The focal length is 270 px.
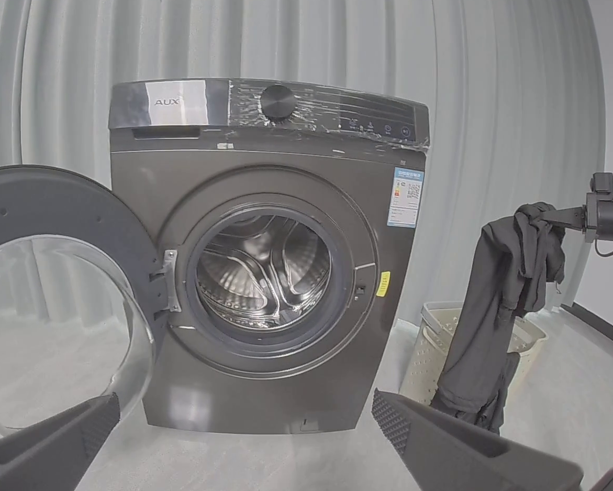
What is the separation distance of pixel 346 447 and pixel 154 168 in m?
0.837

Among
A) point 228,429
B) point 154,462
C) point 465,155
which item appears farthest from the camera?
point 465,155

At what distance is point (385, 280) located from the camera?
1.869 ft

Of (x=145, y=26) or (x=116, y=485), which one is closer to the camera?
(x=116, y=485)

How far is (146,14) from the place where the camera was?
2.284 feet

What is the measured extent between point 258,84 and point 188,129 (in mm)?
142

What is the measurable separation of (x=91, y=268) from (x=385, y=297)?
0.552 metres

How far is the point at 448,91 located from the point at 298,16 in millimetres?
697

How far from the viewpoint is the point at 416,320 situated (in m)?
1.349

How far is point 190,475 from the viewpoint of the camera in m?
0.484

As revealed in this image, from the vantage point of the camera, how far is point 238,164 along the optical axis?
1.453 feet

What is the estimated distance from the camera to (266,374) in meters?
0.583

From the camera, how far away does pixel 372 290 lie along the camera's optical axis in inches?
22.67

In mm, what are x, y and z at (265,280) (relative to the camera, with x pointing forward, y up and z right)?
(716, -93, -108)

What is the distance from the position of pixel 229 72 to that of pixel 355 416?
117.4 centimetres

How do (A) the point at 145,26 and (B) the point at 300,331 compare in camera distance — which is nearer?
(B) the point at 300,331

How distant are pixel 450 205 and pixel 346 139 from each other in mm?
929

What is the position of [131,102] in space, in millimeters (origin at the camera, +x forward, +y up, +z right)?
(369, 252, -284)

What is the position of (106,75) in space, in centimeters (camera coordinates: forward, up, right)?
(70.5, 63.2, -67.4)

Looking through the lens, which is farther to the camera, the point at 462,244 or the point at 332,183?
the point at 462,244

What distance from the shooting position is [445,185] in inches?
46.63

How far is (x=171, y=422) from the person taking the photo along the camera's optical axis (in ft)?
1.905

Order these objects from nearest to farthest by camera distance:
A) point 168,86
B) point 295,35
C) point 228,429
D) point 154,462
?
point 168,86
point 154,462
point 228,429
point 295,35
